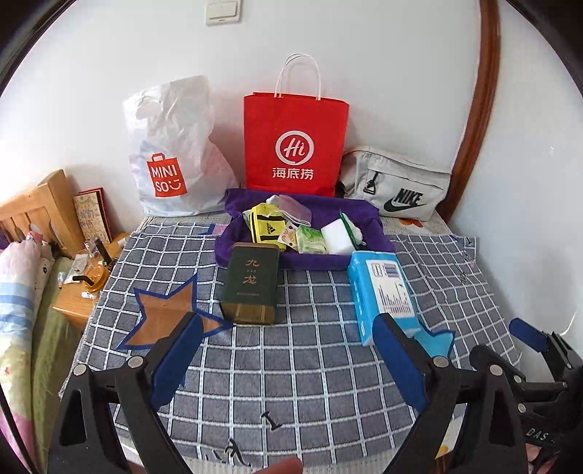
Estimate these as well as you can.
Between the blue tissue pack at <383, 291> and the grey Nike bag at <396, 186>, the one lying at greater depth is the grey Nike bag.
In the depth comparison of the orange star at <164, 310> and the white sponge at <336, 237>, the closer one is the orange star.
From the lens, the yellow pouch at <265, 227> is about 44.4 cm away.
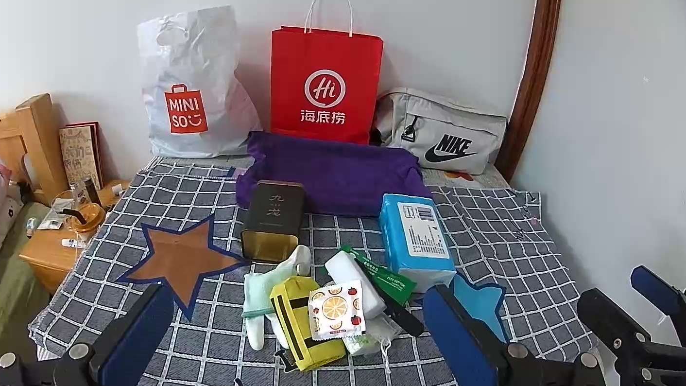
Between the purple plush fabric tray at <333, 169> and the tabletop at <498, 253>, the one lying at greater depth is the purple plush fabric tray.
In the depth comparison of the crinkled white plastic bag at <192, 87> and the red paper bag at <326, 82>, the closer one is the crinkled white plastic bag.
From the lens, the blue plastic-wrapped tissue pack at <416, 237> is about 40.4 cm away.
